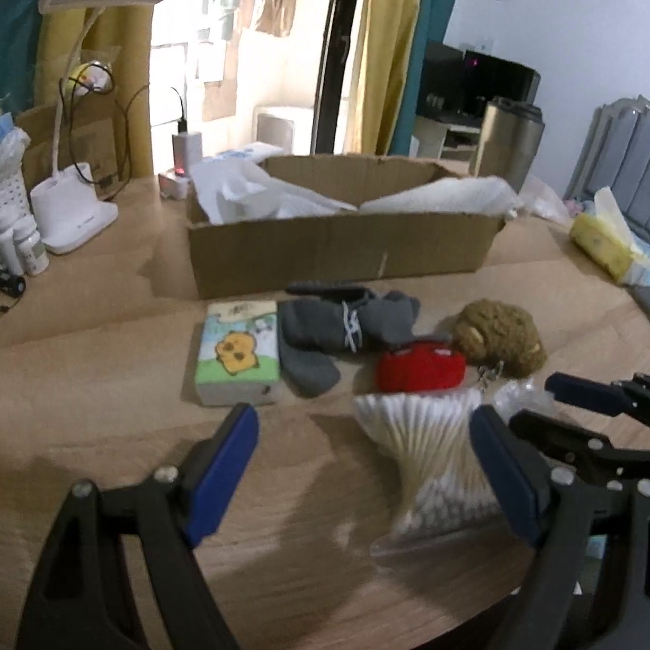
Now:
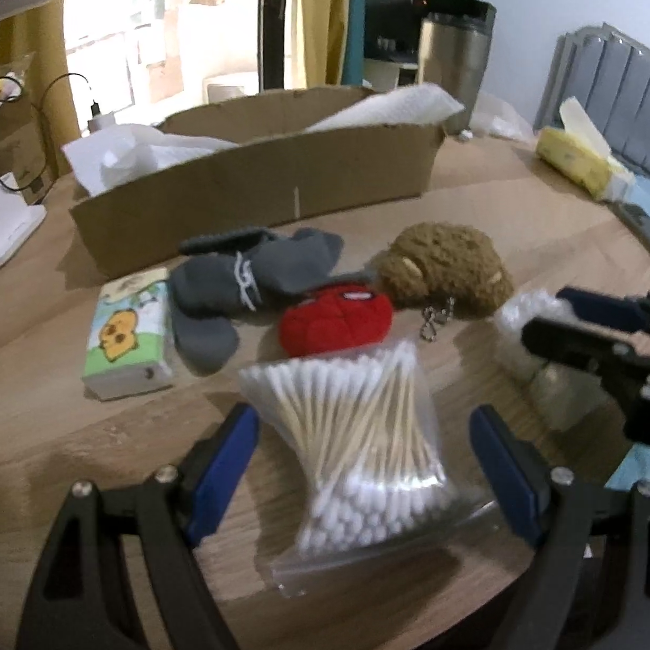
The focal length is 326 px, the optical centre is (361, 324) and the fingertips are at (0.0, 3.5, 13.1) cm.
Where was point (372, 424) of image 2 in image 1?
[454, 445]
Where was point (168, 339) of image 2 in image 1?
[277, 363]
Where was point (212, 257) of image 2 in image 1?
[315, 300]
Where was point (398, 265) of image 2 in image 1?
[466, 332]
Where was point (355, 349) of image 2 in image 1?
[440, 391]
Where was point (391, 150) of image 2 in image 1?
[463, 234]
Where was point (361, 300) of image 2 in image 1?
[445, 356]
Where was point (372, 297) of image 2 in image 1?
[452, 354]
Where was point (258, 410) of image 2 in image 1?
[366, 429]
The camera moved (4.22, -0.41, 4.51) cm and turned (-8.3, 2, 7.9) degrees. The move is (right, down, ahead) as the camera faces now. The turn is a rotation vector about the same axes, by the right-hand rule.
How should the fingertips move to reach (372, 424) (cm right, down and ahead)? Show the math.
In image 1: (454, 445)
Lens distortion: too large to triangulate
Depth ≈ 10.8 cm
Right of the camera = (x - centre x) × depth / focal length = (372 - 361) × 10.8 / 326 = 0.4 cm
Down from the camera = (y - centre y) × depth / focal length = (424 - 324) × 10.8 / 326 = 3.3 cm
From the fingertips = (right, down, depth) - fingertips = (0.4, 3.3, 10.8) - (0.0, 3.5, 13.1) = (0.4, -0.2, -2.3) cm
If I closed now, would that point be between the fingertips? yes
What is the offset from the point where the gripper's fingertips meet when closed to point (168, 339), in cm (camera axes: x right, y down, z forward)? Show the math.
In image 1: (277, 363)
Lens distortion: too large to triangulate
Depth ≈ 14.2 cm
Right of the camera ≈ -9.6 cm
Down from the camera ≈ 0.7 cm
From the fingertips = (right, down, depth) - fingertips = (-9.6, 0.7, 14.2) - (0.0, 3.5, 13.1) = (-9.6, -2.8, 1.1) cm
If I closed now, would that point be between the fingertips? no
